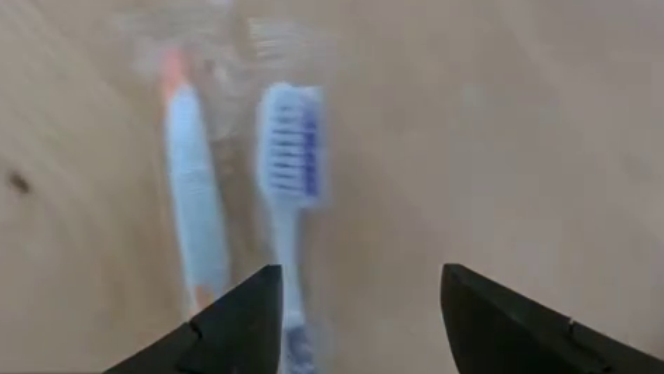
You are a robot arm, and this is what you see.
**Could you estimate how far pixel (32, 168) is from the camera? (Unit: centimeters) Just the number.**
11.0

**Tell me if pixel (461, 276) is farther away than pixel (621, 318).**
No

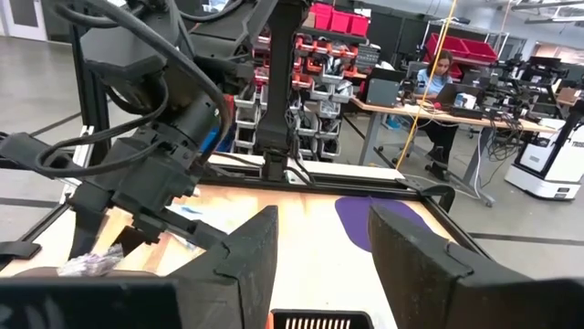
**Could you estimate how far pixel (370, 161) is from the camera? (Unit: centimeters) Just the number.**
288.7

**Tell me if pixel (399, 200) is farther away than pixel (183, 304).**
Yes

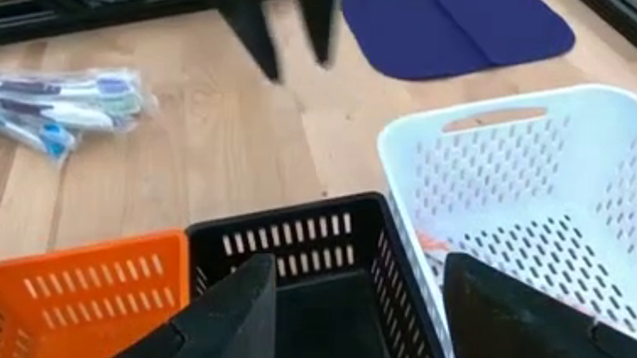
**Could you estimate how far pixel (543, 73) is from the camera? (Unit: centimeters) Just the number.**
45.8

**Tell me if pixel (484, 48) is farther away than pixel (61, 331).**
Yes

